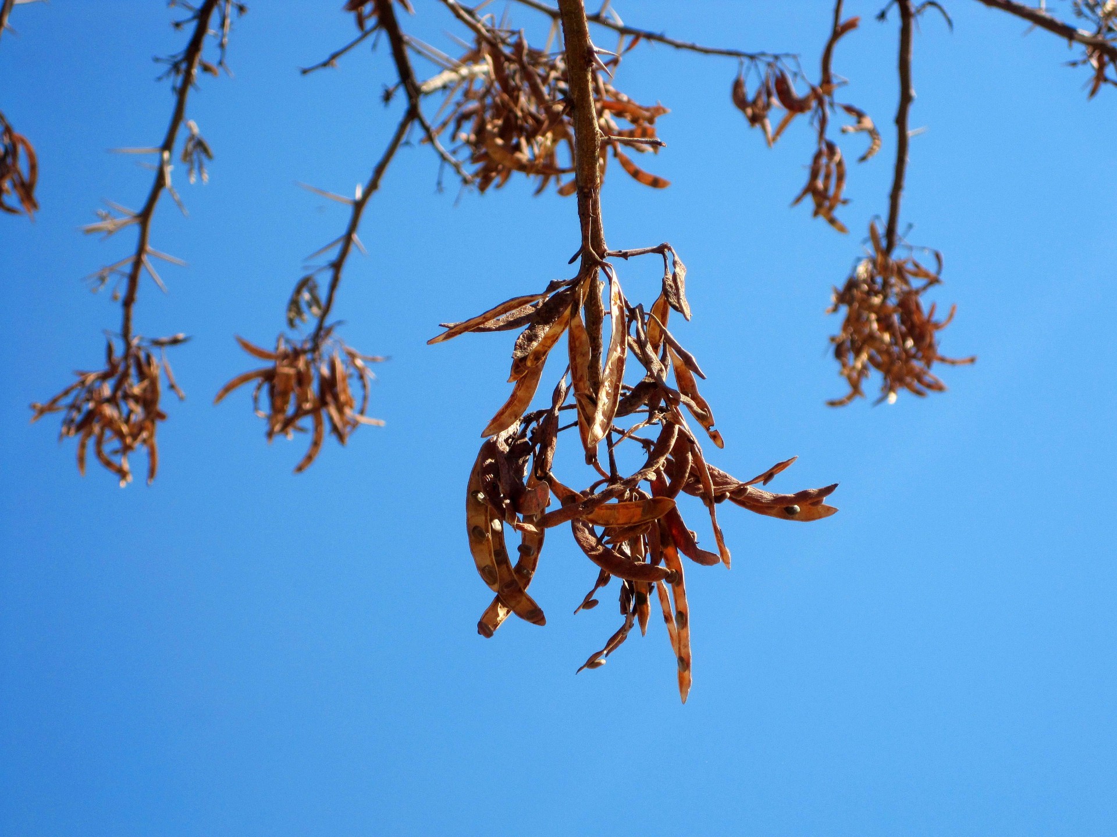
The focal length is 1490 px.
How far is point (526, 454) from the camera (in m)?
0.763
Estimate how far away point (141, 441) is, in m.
1.382
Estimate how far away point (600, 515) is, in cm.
74.4
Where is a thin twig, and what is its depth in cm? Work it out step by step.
Pixel: (356, 219)
Endpoints: (312, 342), (412, 105)
Size in pixels = √((412 - 312)² + (342 - 105)²) = 257 px
Real size ≈ 23.0 cm
Distance = focal length × real size / size in pixels = 1490 × 23.0 / 257 = 133.3 cm
